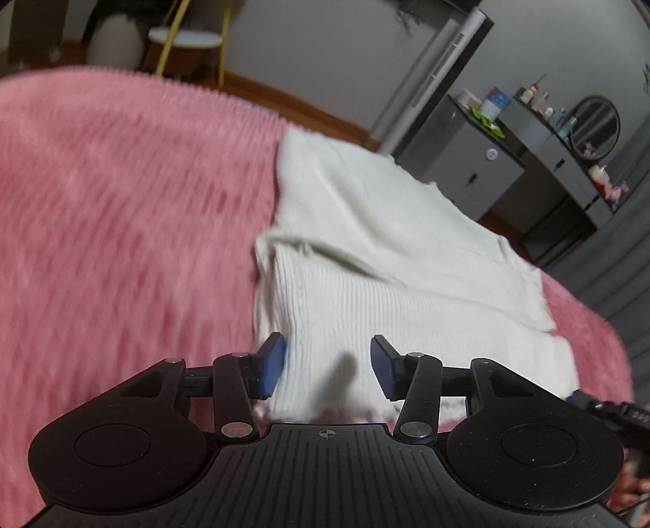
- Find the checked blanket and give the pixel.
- I can't find the checked blanket in this picture.
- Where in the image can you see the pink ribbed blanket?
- 122,211
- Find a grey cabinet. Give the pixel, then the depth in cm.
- 467,163, 120.3 centimetres
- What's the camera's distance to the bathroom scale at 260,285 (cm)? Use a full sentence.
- I can't see the bathroom scale here.
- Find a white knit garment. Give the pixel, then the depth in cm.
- 386,260, 27.7 centimetres
